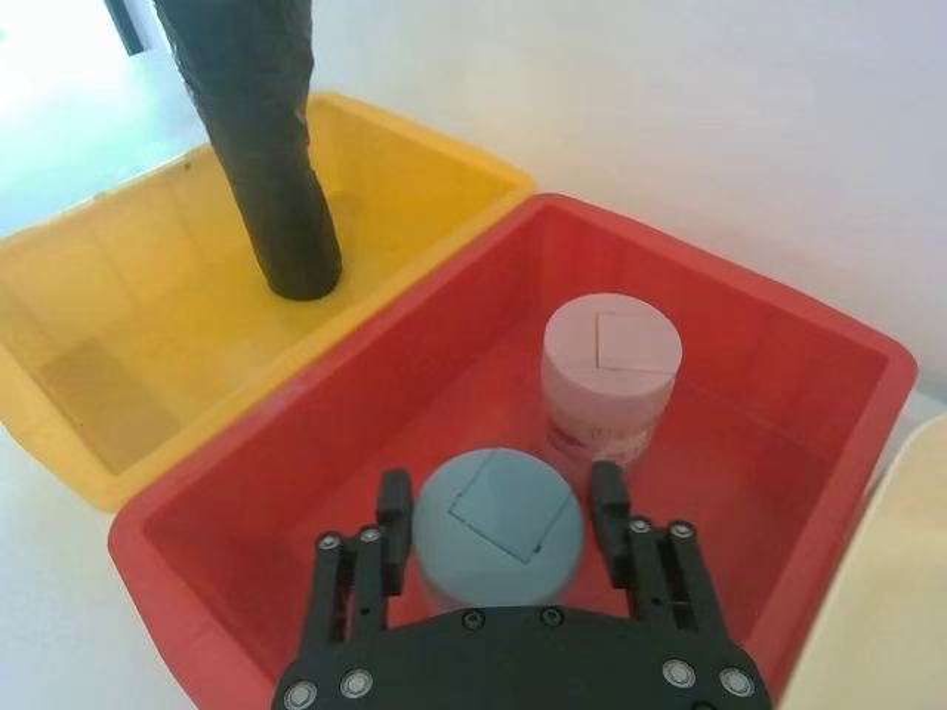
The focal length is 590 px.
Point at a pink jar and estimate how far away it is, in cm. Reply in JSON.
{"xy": [613, 351], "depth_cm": 19.1}
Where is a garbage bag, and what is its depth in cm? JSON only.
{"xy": [241, 51], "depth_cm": 22.6}
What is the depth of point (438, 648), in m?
0.105
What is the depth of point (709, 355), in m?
0.265
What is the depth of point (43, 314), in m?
0.308
